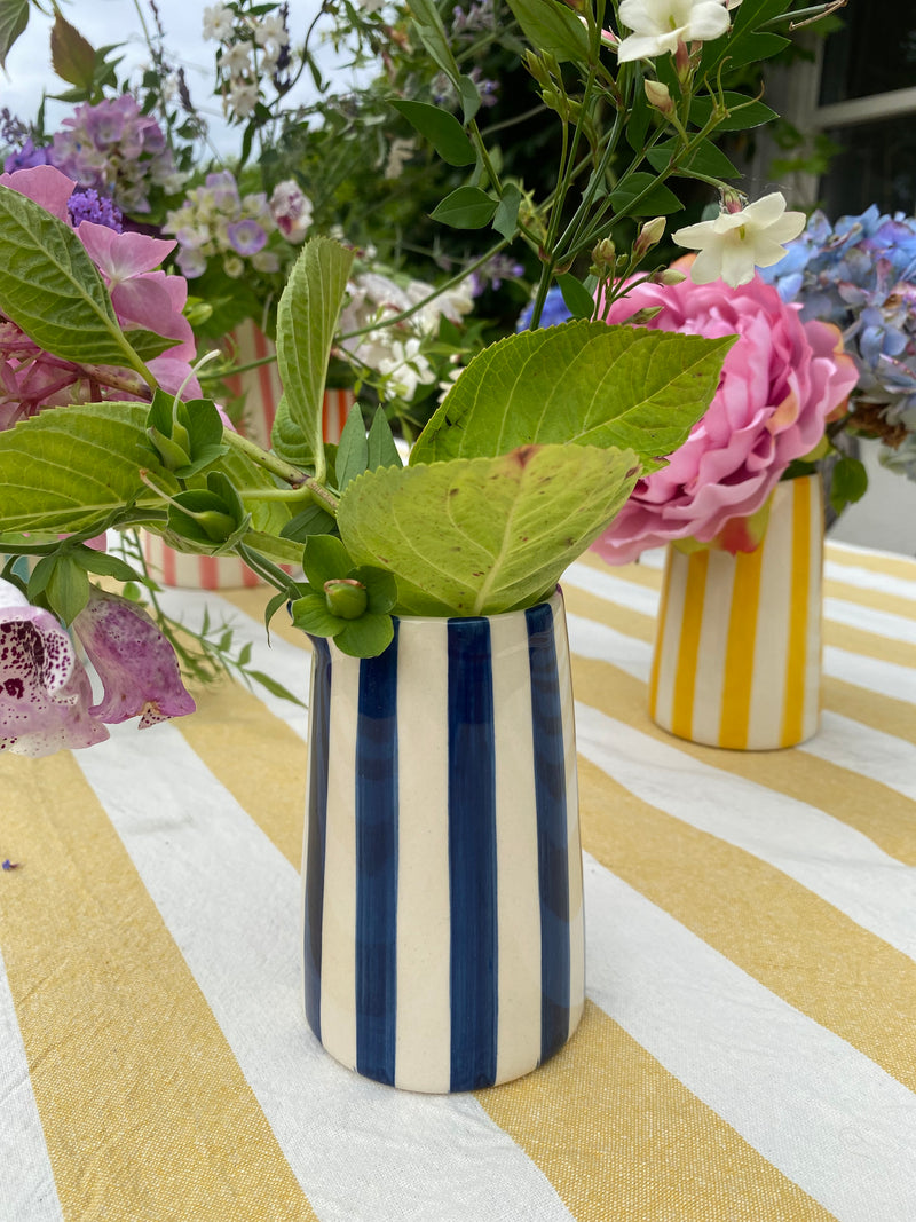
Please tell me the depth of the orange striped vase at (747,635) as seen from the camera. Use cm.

Roughly 72.6 centimetres from the viewpoint.

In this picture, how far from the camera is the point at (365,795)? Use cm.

I'd estimate 44.4 centimetres.

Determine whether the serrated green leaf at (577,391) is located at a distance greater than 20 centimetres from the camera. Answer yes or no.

Yes.

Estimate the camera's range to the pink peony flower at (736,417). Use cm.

The camera is 63.7 centimetres from the pink peony flower at (736,417).

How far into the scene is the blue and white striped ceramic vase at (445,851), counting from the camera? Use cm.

Approximately 44.3 centimetres.

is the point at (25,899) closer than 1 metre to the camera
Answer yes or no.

Yes.

